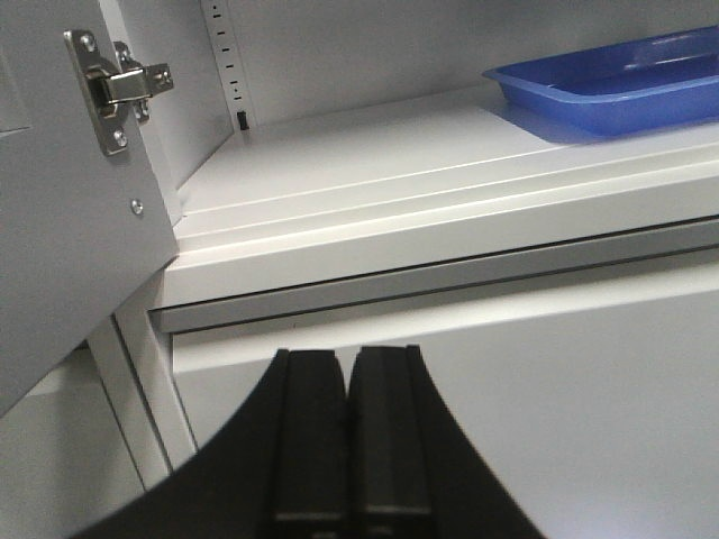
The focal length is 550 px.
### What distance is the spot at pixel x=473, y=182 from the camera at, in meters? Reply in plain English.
The camera sees the spot at pixel x=473, y=182 at a depth of 0.343 m.

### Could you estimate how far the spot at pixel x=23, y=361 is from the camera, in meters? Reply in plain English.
The spot at pixel x=23, y=361 appears at a camera distance of 0.202 m.

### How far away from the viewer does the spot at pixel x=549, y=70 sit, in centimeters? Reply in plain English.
From the lens, the spot at pixel x=549, y=70 is about 57.9 cm away.

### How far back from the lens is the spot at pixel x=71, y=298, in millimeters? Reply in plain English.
Seen from the camera, the spot at pixel x=71, y=298 lies at a depth of 232 mm.

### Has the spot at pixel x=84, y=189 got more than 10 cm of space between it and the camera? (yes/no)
Yes.

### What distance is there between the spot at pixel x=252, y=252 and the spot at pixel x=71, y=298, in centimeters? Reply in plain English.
The distance of the spot at pixel x=252, y=252 from the spot at pixel x=71, y=298 is about 10.9 cm.

